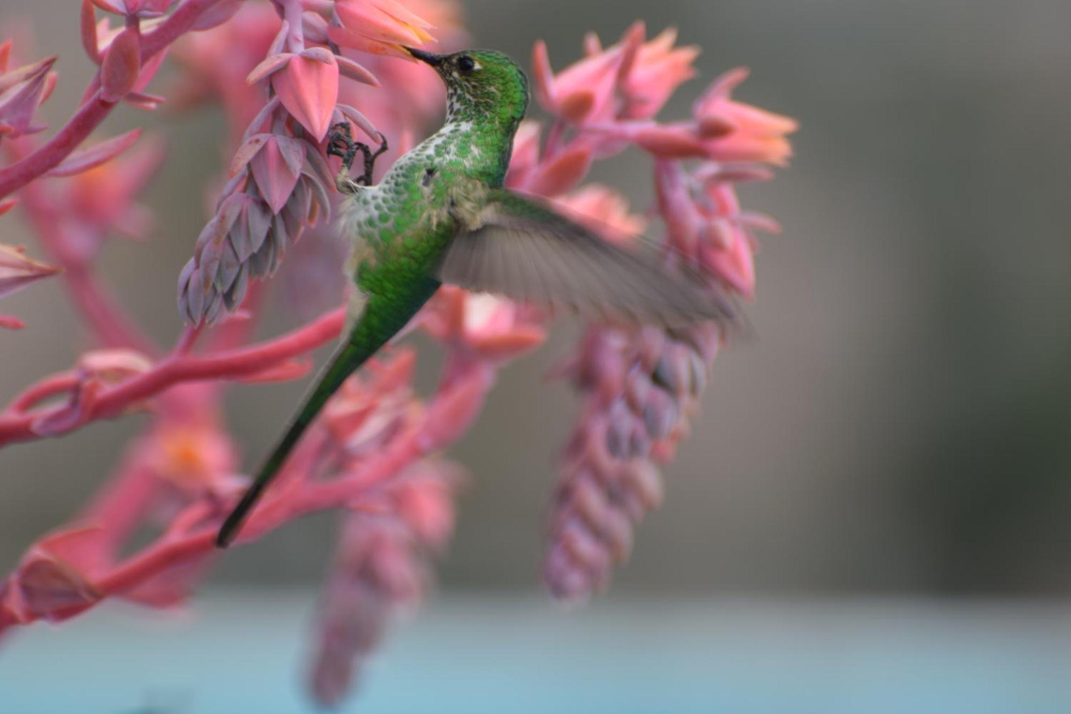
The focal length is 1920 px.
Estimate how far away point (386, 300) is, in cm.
45.3
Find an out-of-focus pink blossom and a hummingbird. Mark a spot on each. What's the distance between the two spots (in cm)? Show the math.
Out-of-focus pink blossom: pixel (378, 571), depth ~ 59.7 cm
Hummingbird: pixel (469, 240), depth ~ 45.5 cm
Offset across the image ~ 10.0 cm
Depth offset = 59.7 - 45.5 = 14.2 cm
Total distance = sqrt(offset across the image**2 + depth offset**2) = sqrt(10.0**2 + 14.2**2) = 17.4 cm
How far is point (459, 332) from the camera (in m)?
0.524
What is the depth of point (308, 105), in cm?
39.8
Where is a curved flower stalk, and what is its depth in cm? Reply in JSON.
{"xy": [699, 242], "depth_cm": 46.3}
